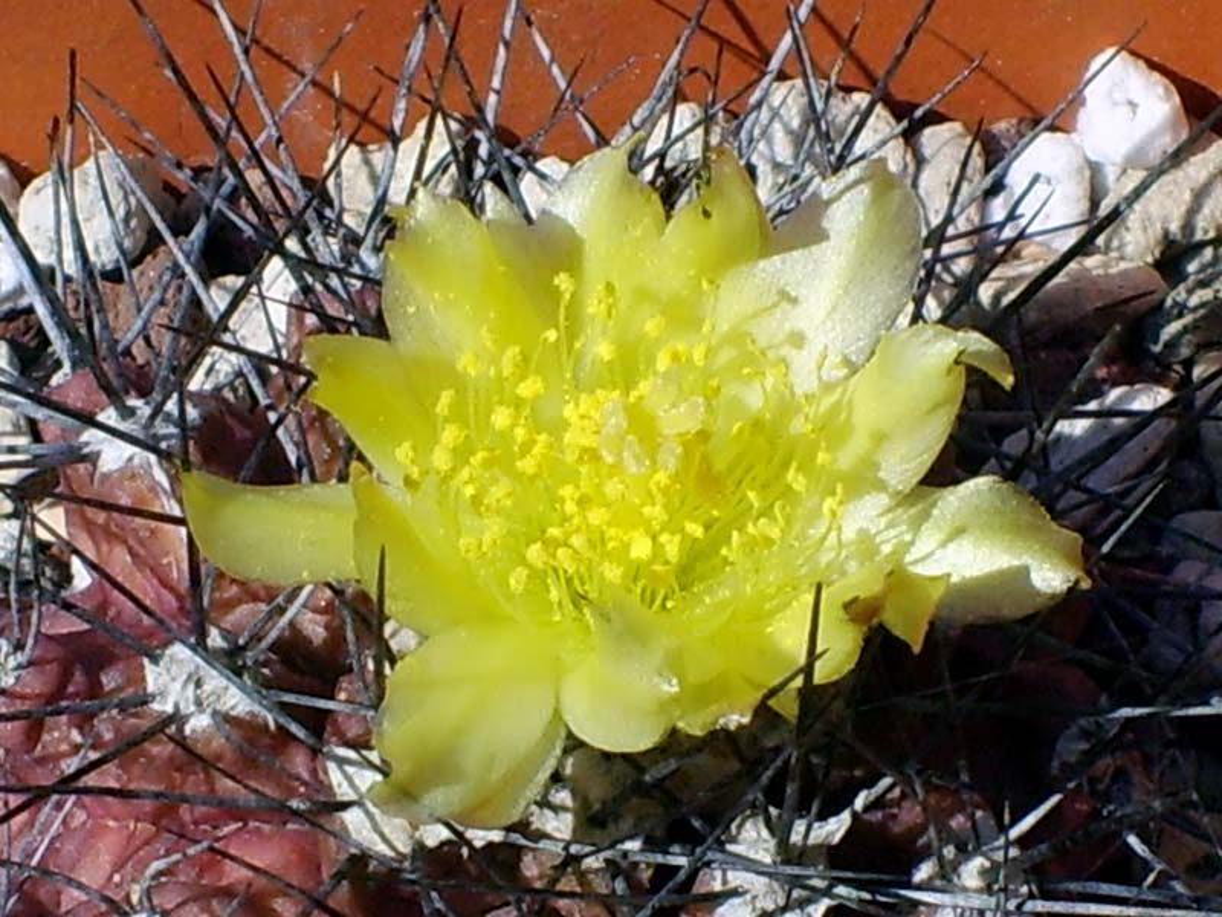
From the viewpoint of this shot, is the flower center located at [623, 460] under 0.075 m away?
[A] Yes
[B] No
B
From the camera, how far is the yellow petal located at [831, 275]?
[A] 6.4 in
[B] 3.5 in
A
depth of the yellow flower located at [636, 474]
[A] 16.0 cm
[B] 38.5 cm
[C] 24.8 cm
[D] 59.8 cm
A
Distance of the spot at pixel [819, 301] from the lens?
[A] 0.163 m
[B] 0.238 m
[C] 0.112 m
A
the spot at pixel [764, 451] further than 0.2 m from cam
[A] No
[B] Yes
A
